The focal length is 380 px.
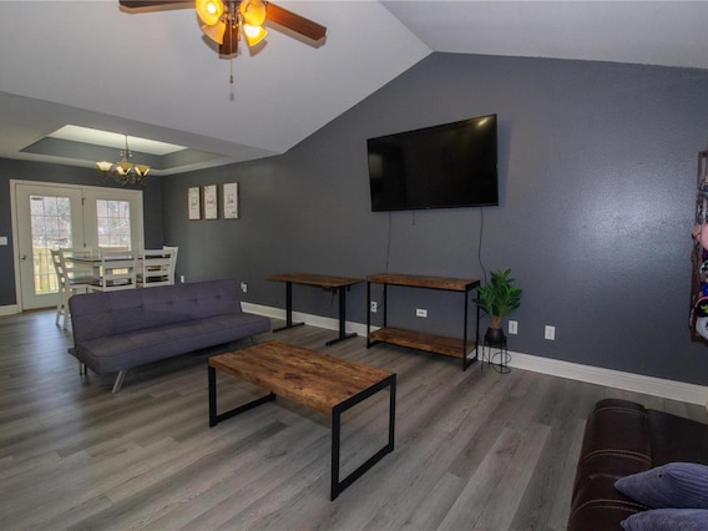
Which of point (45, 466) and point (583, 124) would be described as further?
point (583, 124)

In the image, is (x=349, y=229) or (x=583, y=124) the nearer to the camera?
(x=583, y=124)

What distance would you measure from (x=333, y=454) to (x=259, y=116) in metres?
3.58

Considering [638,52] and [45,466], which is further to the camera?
[638,52]

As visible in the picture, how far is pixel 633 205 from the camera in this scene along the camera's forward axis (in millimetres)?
2986

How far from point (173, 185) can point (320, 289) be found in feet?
13.4

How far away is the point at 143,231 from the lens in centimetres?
708

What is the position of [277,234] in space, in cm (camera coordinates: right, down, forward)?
(-111, -44, 538)

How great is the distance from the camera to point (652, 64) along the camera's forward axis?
2.86 metres

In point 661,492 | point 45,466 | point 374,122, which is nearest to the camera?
point 661,492

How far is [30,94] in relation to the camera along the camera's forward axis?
9.38 feet

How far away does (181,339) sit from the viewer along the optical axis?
3.18m

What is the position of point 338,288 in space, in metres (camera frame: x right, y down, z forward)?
(-0.18, 0.26, 4.29)

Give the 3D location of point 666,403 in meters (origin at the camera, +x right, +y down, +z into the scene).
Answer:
(2.31, 1.02, 2.87)

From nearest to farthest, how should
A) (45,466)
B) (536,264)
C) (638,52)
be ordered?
(45,466)
(638,52)
(536,264)

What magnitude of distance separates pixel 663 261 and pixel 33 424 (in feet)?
15.0

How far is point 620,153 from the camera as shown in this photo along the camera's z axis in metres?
3.00

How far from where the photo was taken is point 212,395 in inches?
94.8

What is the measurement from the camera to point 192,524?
1620mm

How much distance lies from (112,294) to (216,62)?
2.19 meters

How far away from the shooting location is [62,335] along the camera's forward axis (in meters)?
4.41

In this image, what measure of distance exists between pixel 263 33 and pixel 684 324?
3.55 meters

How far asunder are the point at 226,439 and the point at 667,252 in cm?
340
